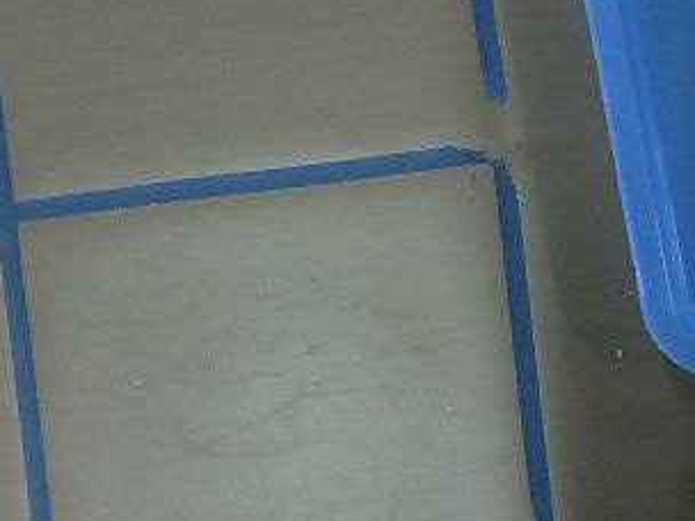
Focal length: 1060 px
The spot at pixel (341, 494) lies at roughly 52.5 cm from the camera.
From the look of it, the spot at pixel (460, 151) is 50.1 cm from the camera.
The range from the camera to the spot at pixel (376, 282) is 51.3 cm.
The camera's distance to the spot at pixel (28, 453) comes out to 54.7 cm.
Looking through the camera, the spot at pixel (17, 87) is about 53.1 cm away.
The spot at pixel (165, 277) has a depth from the camera of 52.8 cm.
In the real scene, the spot at pixel (460, 151) and the spot at pixel (284, 474) are separated by 17.7 cm, point to point.
